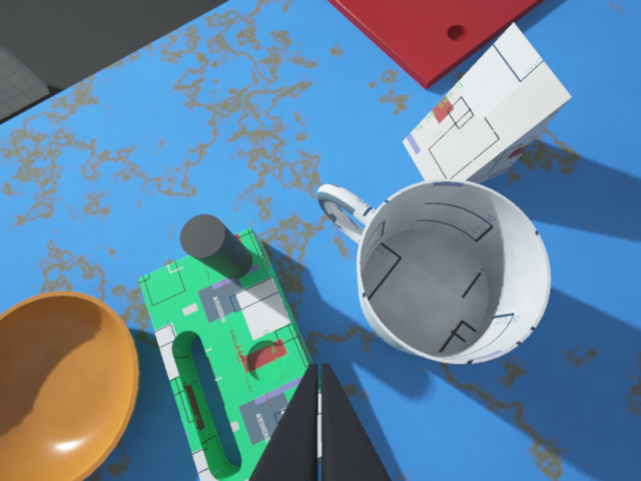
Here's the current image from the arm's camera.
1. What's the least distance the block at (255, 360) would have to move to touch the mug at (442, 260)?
Approximately 4.2cm.
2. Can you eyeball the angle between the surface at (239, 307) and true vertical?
Approximately 90 deg.
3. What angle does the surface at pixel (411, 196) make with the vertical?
Approximately 2 deg.
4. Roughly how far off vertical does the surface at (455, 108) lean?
Approximately 34 deg.
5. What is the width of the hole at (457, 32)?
Approximately 1.6cm.
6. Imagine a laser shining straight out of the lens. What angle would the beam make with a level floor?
Approximately 73 deg.
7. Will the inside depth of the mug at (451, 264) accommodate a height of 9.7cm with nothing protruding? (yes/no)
No.
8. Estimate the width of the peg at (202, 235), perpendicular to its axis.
Approximately 2.2cm.
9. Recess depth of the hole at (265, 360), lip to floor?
Approximately 0.4cm.
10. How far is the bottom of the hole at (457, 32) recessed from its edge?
Approximately 0.6cm.
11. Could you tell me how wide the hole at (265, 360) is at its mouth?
Approximately 2.3cm.
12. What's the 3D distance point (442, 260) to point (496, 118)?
Approximately 9.1cm.
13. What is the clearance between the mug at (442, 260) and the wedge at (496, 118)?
Approximately 2.3cm.
